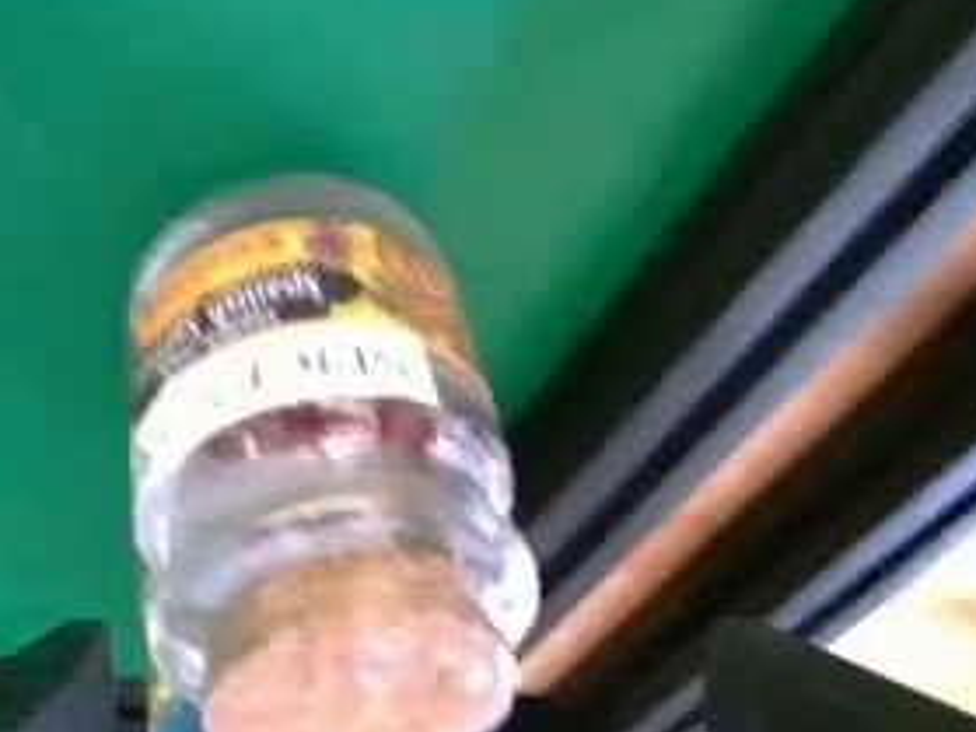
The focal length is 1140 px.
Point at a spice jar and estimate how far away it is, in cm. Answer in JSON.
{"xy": [337, 558], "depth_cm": 10.3}
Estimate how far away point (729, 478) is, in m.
0.186
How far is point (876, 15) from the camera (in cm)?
13.0
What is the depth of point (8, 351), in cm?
15.3
